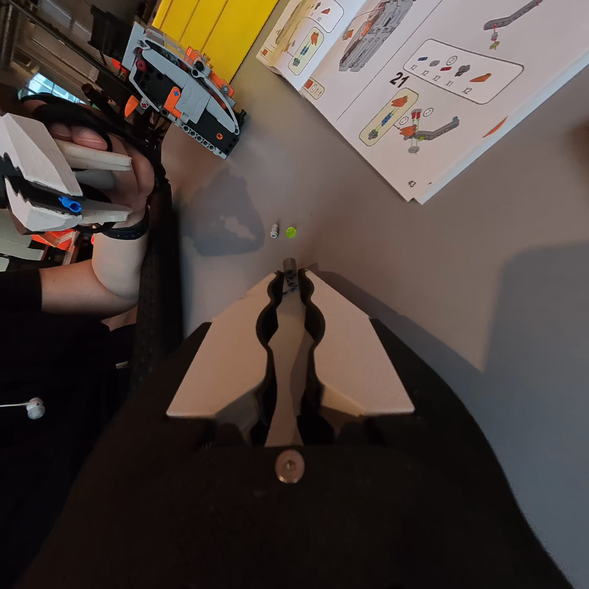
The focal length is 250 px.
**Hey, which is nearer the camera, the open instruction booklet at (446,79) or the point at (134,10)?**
the open instruction booklet at (446,79)

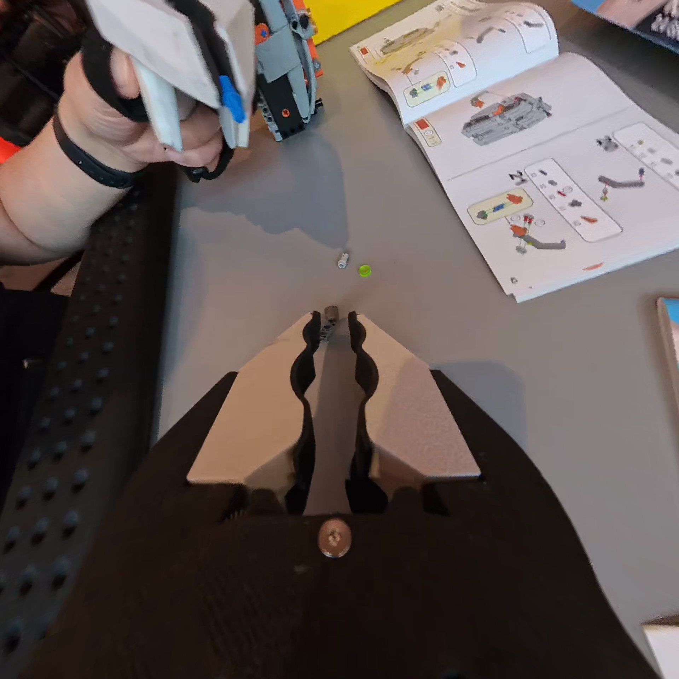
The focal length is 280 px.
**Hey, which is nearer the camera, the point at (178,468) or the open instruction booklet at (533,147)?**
the point at (178,468)

